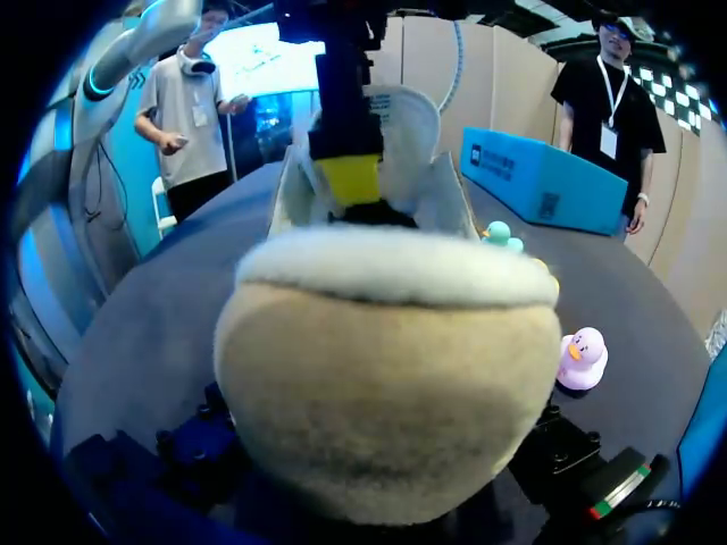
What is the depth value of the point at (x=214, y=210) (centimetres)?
about 37.7 cm
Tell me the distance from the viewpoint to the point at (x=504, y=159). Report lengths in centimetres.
about 38.0 cm
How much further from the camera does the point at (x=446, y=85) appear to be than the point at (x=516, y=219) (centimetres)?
about 91.4 cm
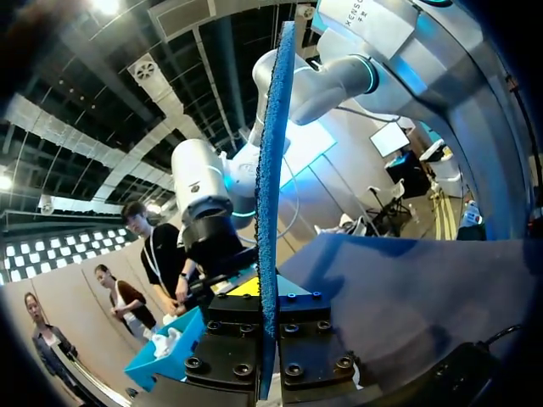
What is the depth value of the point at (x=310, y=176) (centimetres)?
about 215.4 cm
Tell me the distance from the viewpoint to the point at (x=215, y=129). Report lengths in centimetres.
about 543.2 cm
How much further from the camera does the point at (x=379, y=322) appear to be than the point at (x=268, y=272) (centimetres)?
about 15.0 cm
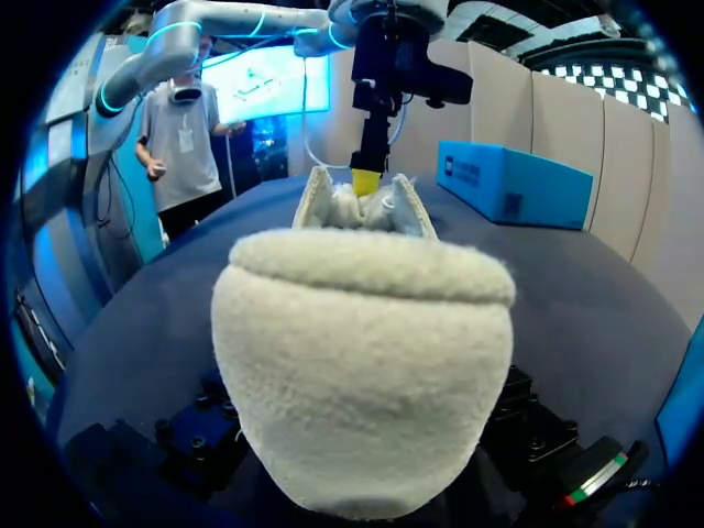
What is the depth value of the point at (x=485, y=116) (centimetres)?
about 136.8 cm
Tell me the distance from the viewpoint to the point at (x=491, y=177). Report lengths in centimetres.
about 36.0 cm
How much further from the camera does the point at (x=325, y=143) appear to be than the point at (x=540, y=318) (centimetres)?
about 154.9 cm
